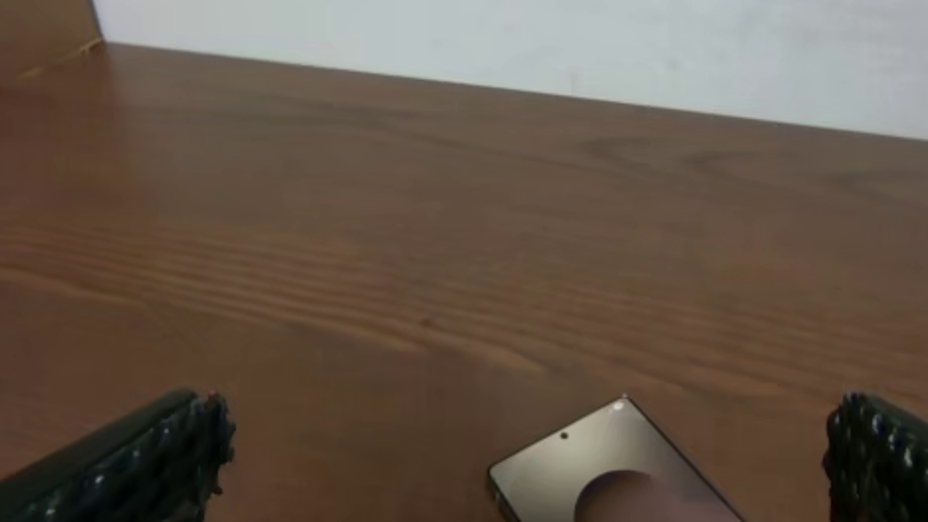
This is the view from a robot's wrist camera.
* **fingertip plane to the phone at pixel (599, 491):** 0.107 m.
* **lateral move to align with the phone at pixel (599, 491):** 0.029 m to the right.
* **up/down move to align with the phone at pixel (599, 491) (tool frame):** 0.142 m down.
